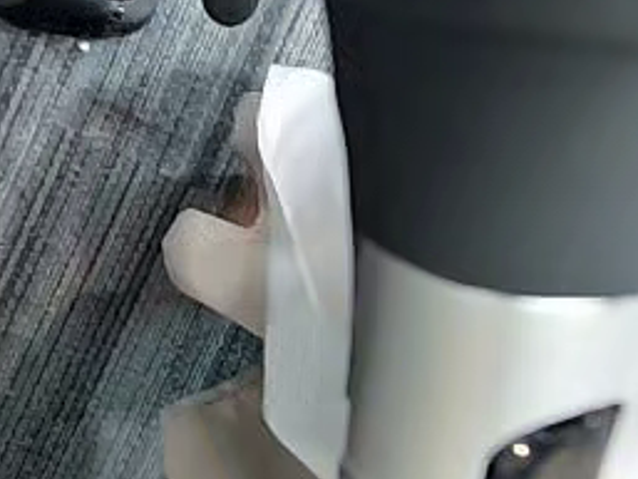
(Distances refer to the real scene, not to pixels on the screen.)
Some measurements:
distance from the spot at <212, 115> to the spot at <1, 33> is roughly 17 cm
Measured from the camera, the spot at <433, 423> is 7 cm away.
Of the two, the spot at <346, 127> and the spot at <1, 33>, the farther is the spot at <1, 33>.
The spot at <346, 127> and the spot at <433, 423> sit about 3 cm from each other.
The spot at <50, 467> and the spot at <212, 140> sit about 29 cm from each other.
The camera sees the spot at <212, 115> at a depth of 57 cm.
